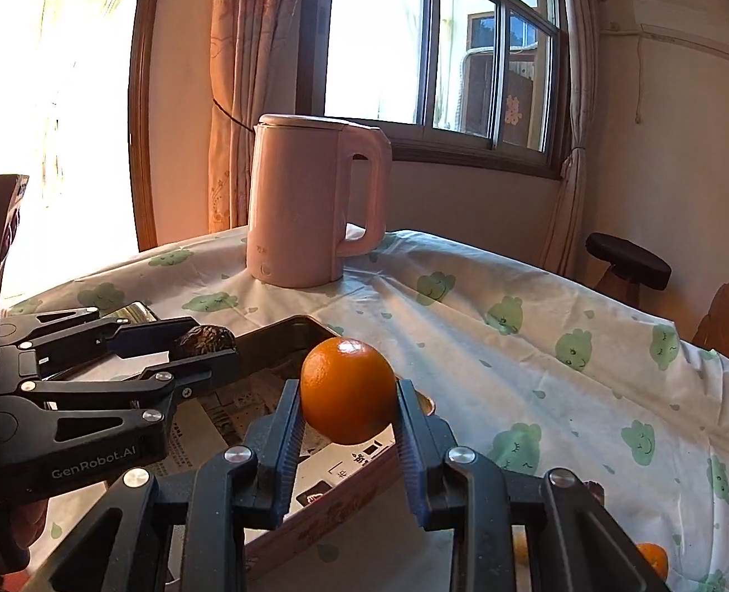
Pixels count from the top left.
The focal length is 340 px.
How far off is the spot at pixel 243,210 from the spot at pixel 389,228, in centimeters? 64.5
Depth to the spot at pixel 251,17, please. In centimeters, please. 69.0
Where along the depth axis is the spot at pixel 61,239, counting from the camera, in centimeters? 77.2
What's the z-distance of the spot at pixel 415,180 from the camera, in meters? 1.373
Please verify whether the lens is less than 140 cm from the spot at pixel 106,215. Yes
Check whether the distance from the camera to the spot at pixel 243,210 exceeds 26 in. Yes
